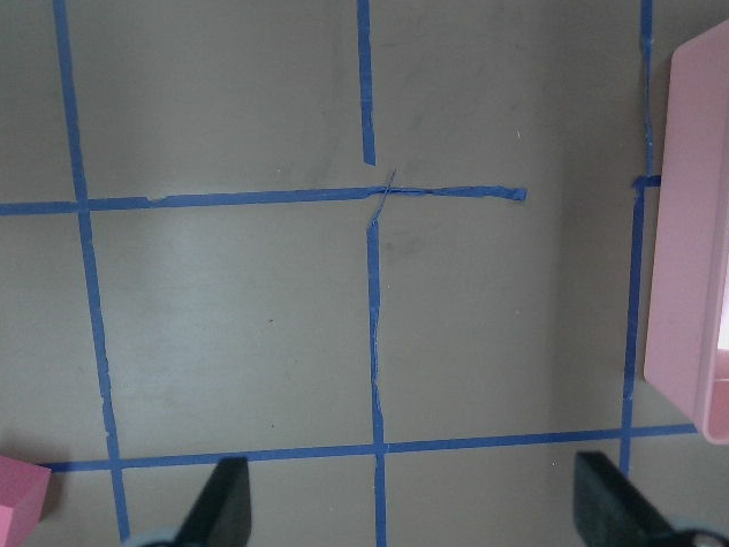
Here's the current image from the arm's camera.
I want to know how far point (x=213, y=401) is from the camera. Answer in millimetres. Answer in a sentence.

The distance from the camera to point (x=213, y=401) is 485 mm.

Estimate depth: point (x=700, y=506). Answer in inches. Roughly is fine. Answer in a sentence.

Relative to the camera, point (x=700, y=506) sits at a depth of 21 in.

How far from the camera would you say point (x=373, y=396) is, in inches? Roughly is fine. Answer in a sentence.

From the lens, point (x=373, y=396) is about 19 in away.

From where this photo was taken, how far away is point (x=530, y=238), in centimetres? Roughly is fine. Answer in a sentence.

Point (x=530, y=238) has a depth from the camera of 47 cm.

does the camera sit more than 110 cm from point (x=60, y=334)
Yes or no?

No.

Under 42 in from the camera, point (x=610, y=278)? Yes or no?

Yes.

